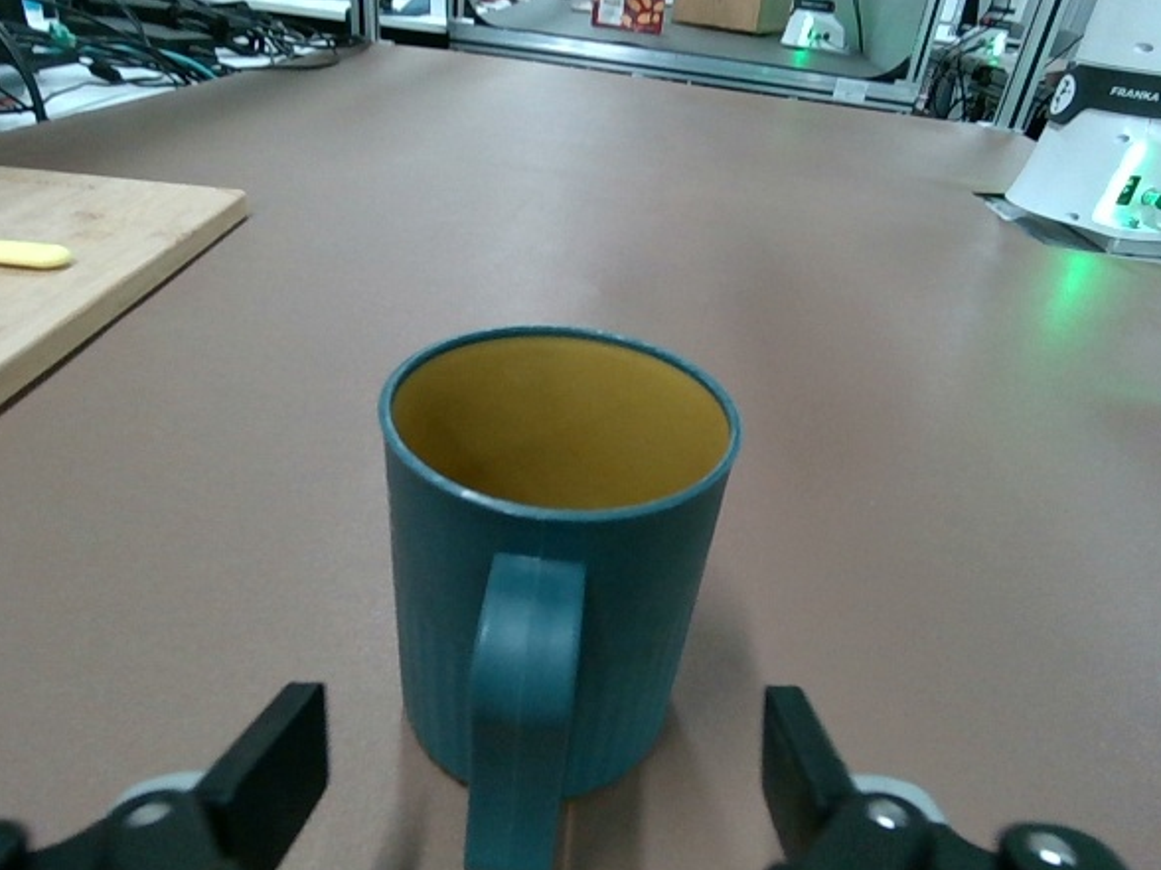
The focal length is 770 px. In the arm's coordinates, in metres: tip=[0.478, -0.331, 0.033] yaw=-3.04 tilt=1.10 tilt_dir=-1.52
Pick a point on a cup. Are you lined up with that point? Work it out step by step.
Cup: at (628, 561)
Going straight down, the gripper lands at: (546, 700)
Error right in the image ≈ 0.015 m
Error up in the image ≈ 0.006 m
Image right, in the arm's axes = (cos(yaw), sin(yaw)) = (cos(-3.04), sin(-3.04)) = (-0.995, -0.101)
Image up, in the arm's axes = (-sin(yaw), cos(yaw)) = (0.101, -0.995)
Move = error right × image right + error up × image up = 0.015 × (-0.995, -0.101) + 0.006 × (0.101, -0.995) = (-0.014, -0.007) m
Goal = tip + move = (0.478, -0.331) + (-0.014, -0.007) = (0.464, -0.338) m
Length of the move = √((-0.014)² + (-0.007)²) = 0.016 m
Lined up (within 0.02 m)? 0.016 < 0.02, so yes
